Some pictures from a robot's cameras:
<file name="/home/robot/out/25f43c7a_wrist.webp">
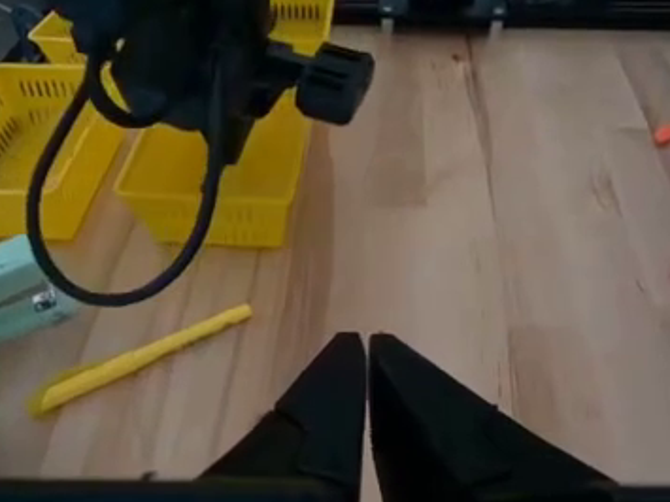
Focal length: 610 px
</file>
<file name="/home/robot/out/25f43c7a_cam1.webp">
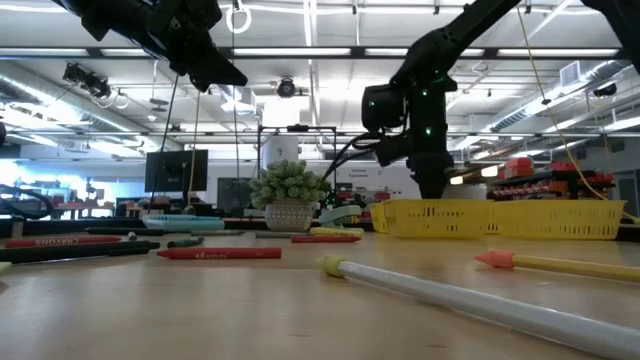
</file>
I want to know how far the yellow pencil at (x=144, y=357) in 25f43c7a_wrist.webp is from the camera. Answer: It's about 35.1 centimeters away.
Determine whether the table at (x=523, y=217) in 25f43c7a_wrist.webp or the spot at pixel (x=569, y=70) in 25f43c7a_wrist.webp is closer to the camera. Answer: That's the table at (x=523, y=217) in 25f43c7a_wrist.webp.
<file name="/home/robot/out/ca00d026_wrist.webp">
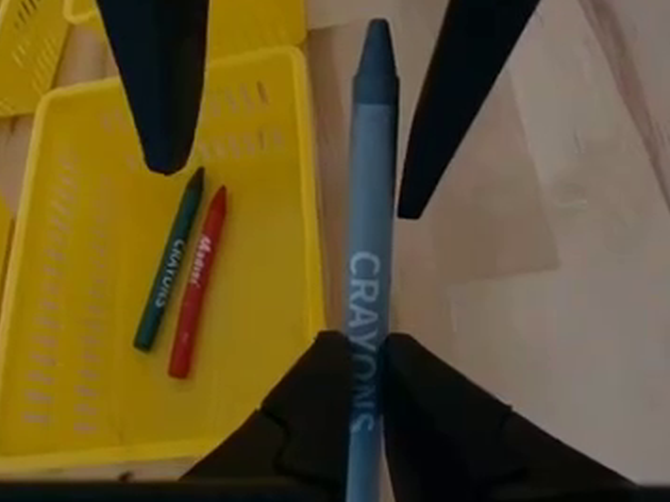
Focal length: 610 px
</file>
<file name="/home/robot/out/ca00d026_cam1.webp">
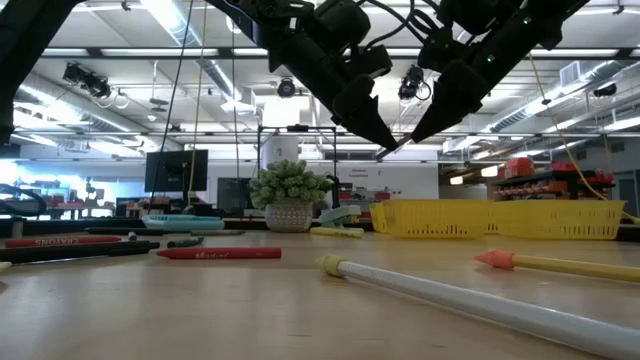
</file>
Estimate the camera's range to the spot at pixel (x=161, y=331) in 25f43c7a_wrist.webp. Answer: 37.2 centimeters from the camera.
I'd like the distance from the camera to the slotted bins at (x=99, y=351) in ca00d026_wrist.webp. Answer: Around 24.8 centimeters.
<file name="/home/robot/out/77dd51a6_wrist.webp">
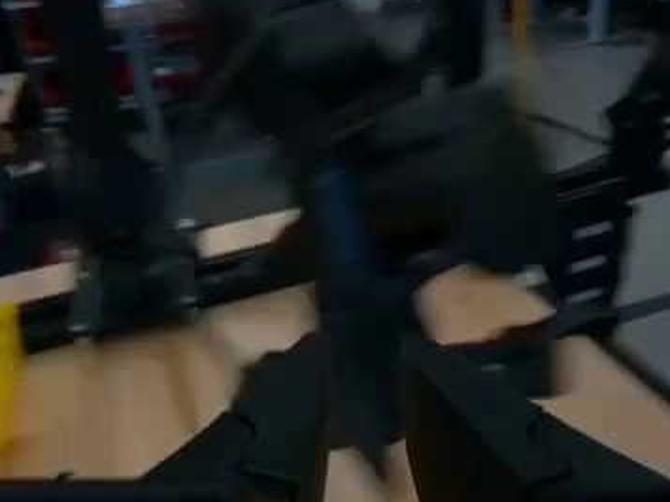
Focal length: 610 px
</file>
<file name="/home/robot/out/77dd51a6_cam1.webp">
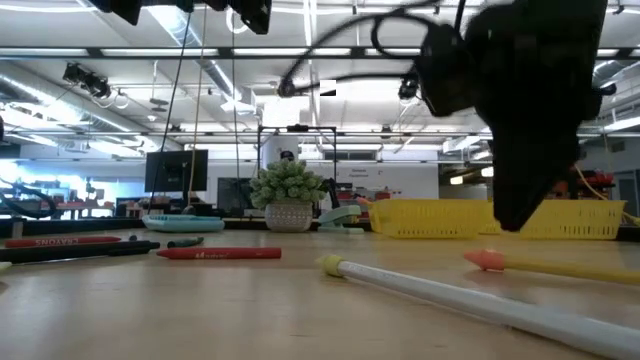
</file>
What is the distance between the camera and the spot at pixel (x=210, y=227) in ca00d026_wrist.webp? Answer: Looks like 26.7 centimeters.
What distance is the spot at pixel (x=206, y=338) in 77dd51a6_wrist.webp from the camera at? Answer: 57.1 centimeters, roughly.
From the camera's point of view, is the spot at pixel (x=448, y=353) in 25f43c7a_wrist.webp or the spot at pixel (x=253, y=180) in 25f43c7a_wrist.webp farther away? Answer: Farther: the spot at pixel (x=253, y=180) in 25f43c7a_wrist.webp
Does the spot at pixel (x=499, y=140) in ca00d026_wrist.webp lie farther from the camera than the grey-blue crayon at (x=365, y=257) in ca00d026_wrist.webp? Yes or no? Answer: Yes.
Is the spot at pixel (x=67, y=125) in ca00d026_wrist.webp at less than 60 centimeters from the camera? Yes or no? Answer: Yes.
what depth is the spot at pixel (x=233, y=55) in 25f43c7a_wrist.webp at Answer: The spot at pixel (x=233, y=55) in 25f43c7a_wrist.webp sits about 31.8 centimeters away.
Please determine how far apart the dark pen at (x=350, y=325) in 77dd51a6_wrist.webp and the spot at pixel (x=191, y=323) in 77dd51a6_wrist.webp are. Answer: 34.2 centimeters or so.
